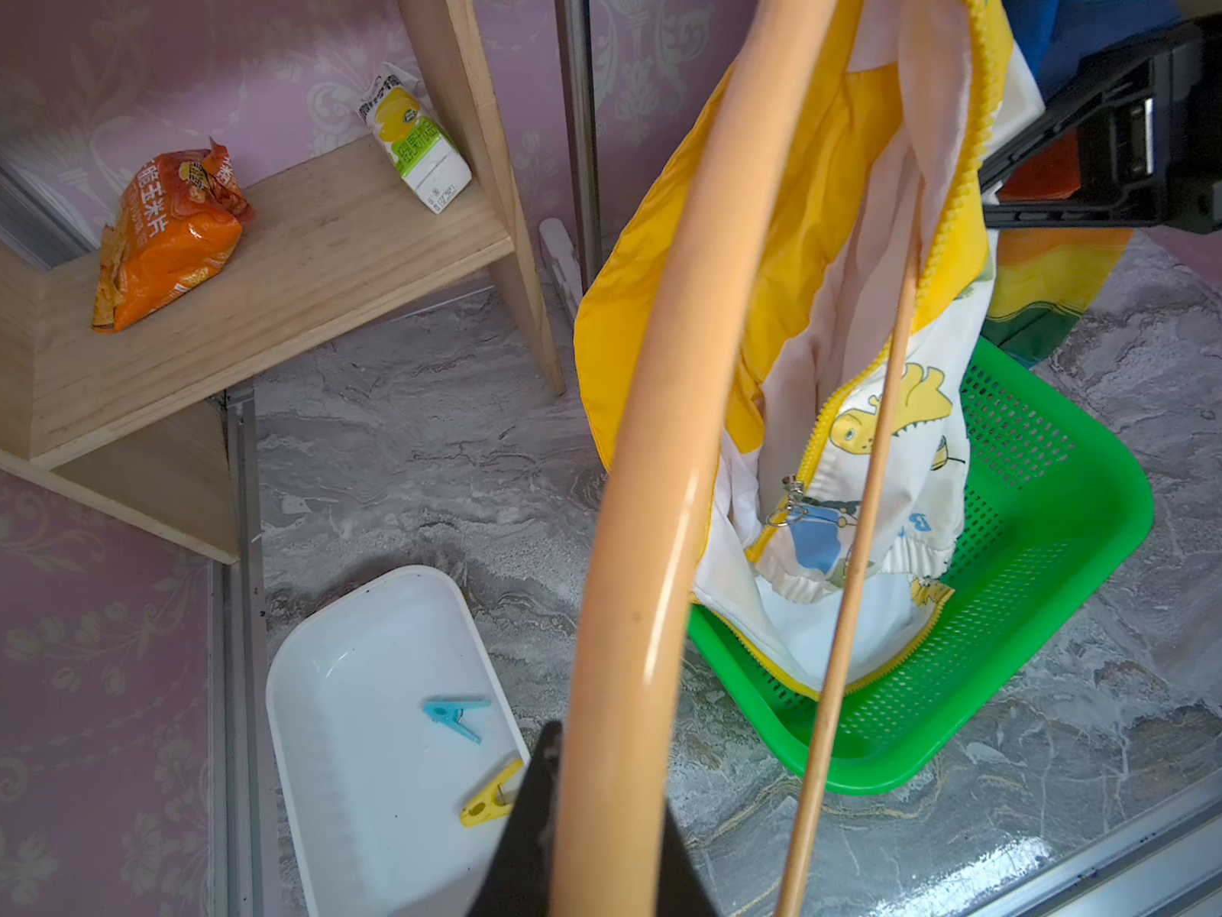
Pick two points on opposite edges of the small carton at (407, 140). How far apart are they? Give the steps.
Physical span ≈ 4.3 cm
Edge pixels: (388, 154), (434, 123)
Span in the image = √((434 − 388)² + (154 − 123)²) = 55 px
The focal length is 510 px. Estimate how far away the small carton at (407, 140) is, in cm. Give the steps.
Distance from the camera = focal length × physical span / span in the image = 510 × 4.3 / 55 = 39.9 cm
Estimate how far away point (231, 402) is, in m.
0.632
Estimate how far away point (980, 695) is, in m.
0.339
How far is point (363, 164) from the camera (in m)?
0.467
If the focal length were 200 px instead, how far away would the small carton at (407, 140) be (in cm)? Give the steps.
Distance from the camera = focal length × physical span / span in the image = 200 × 4.3 / 55 = 15.6 cm
